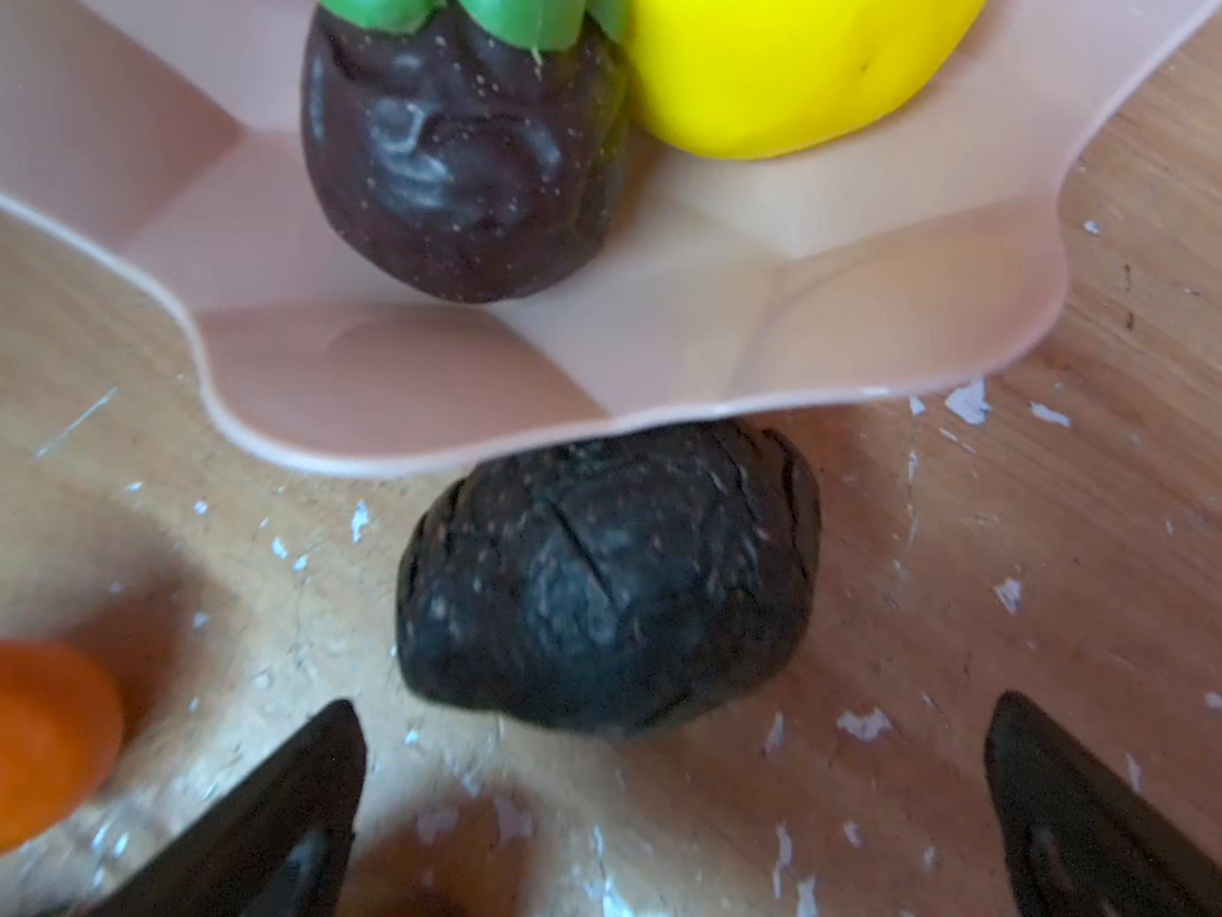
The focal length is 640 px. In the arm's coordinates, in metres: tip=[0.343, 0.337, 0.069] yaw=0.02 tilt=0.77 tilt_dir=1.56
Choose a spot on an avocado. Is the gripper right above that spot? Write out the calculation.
Avocado: pixel (605, 579)
Spot straight below the gripper: (682, 724)
Gap right in the image ≈ -0.012 m
Gap up in the image ≈ 0.020 m
Image right, in the arm's axes = (cos(yaw), sin(yaw)) = (cos(0.02), sin(0.02)) = (1.000, 0.020)
Image up, in the arm's axes = (-sin(yaw), cos(yaw)) = (-0.020, 1.000)
Move = gap right × image right + gap up × image up = -0.012 × (1.000, 0.020) + 0.020 × (-0.020, 1.000) = (-0.012, 0.020) m
Goal = tip + move = (0.343, 0.337) + (-0.012, 0.020) = (0.331, 0.357) m
Distance to move = √((-0.012)² + 0.020²) = 0.023 m
Lined up (within 0.02 m)? 0.023 ≥ 0.02, so no
